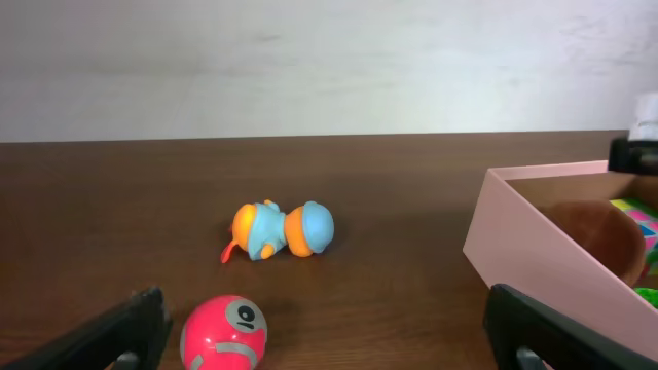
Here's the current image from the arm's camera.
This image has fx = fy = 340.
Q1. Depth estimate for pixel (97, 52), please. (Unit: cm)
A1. 52.3 centimetres

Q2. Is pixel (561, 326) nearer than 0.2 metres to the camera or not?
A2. Yes

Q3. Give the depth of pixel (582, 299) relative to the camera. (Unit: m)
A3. 0.202 metres

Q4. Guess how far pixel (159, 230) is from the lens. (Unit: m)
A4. 0.385 metres

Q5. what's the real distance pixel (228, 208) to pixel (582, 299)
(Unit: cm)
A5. 36.3 centimetres

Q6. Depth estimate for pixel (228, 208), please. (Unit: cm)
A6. 42.6 centimetres

